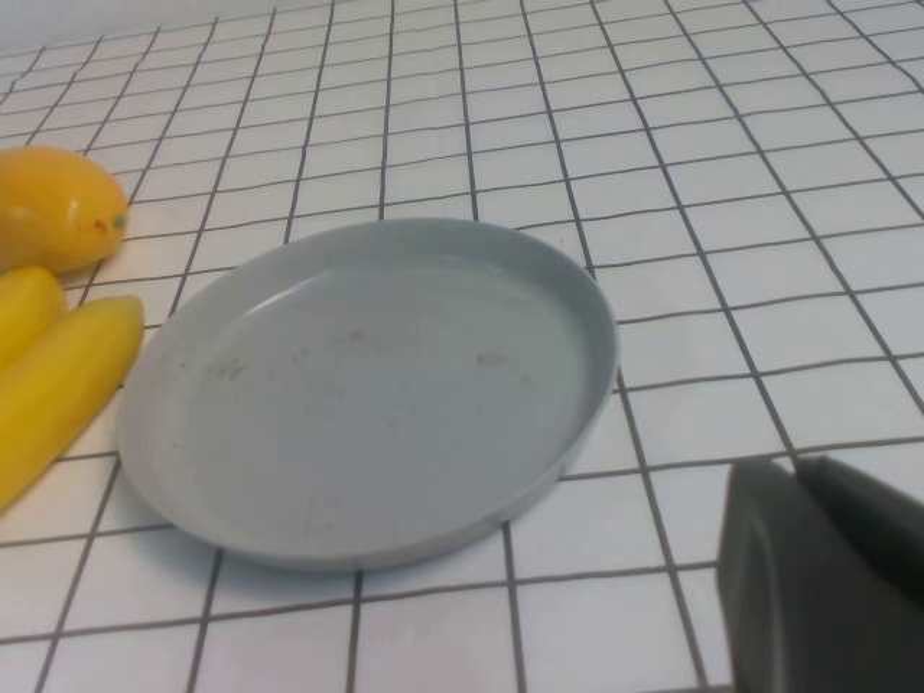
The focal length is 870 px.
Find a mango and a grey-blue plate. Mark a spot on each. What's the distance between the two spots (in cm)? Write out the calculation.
Mango: pixel (51, 210), depth ≈ 41.6 cm
Grey-blue plate: pixel (377, 391), depth ≈ 35.3 cm
Gap across the image ≈ 18.0 cm
Depth gap = 41.6 − 35.3 = 6.3 cm
Distance = √(gap across the image² + depth gap²) = √(18.0² + 6.3²) = 19.1 cm
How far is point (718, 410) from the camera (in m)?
0.324
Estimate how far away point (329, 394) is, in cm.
35.5
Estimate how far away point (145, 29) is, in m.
0.745
